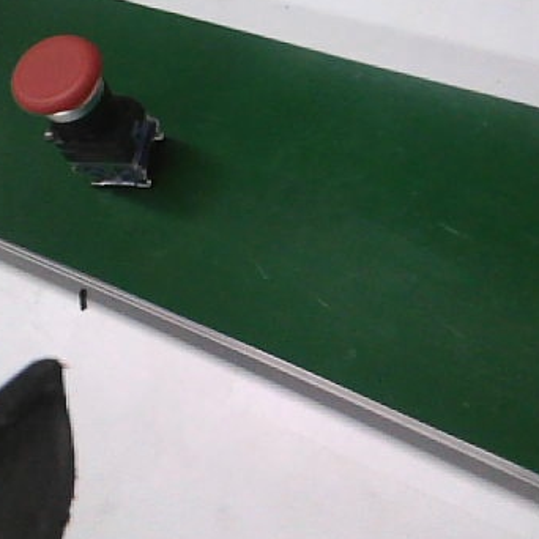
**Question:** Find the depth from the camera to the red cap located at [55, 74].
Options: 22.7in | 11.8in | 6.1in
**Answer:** 11.8in

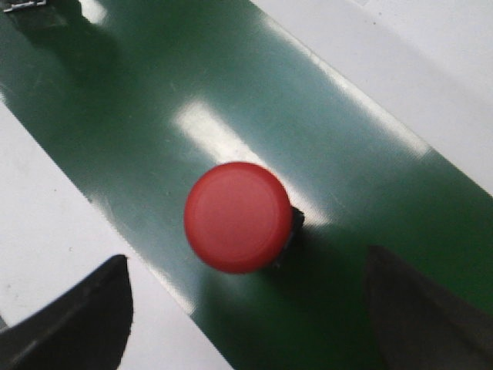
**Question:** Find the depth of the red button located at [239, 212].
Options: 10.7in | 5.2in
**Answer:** 5.2in

